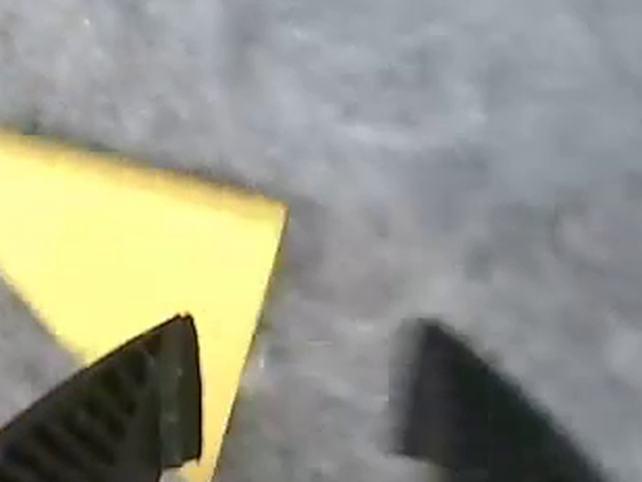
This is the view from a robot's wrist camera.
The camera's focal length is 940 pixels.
Give me the depth of the point at (476,318).
[A] 0.07 m
[B] 0.19 m
[C] 0.11 m
[B] 0.19 m
Give me the depth of the point at (404,316).
[A] 0.31 m
[B] 0.12 m
[C] 0.19 m
[C] 0.19 m
Give me the depth of the point at (44,470).
[A] 0.10 m
[B] 0.04 m
[C] 0.06 m
[D] 0.03 m
[A] 0.10 m
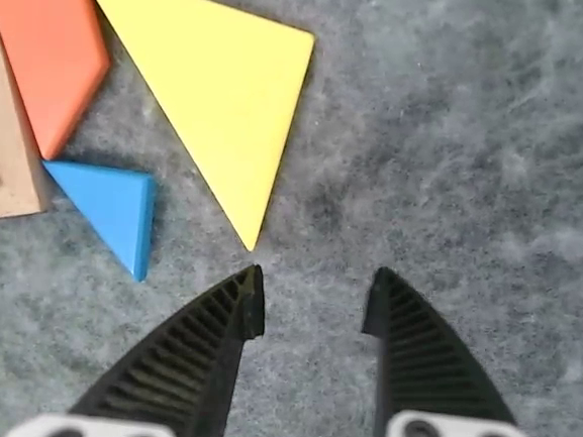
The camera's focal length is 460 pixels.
Give me the depth of the point at (379,36).
[A] 0.30 m
[B] 0.43 m
[C] 0.14 m
[D] 0.20 m
[C] 0.14 m
Give me the depth of the point at (128,12).
[A] 0.25 m
[B] 0.14 m
[B] 0.14 m
Give me the depth of the point at (314,177).
[A] 0.15 m
[B] 0.07 m
[C] 0.66 m
[D] 0.32 m
[A] 0.15 m
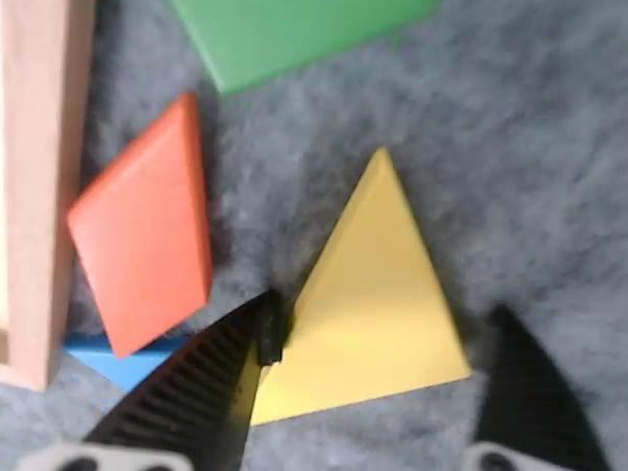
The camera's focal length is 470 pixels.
Give me the depth of the point at (42,133).
[A] 0.14 m
[B] 0.08 m
[B] 0.08 m
Give me the depth of the point at (422,328).
[A] 0.11 m
[B] 0.08 m
[C] 0.17 m
[D] 0.05 m
[A] 0.11 m
Give me the depth of the point at (340,202).
[A] 0.17 m
[B] 0.27 m
[C] 0.06 m
[D] 0.10 m
[D] 0.10 m
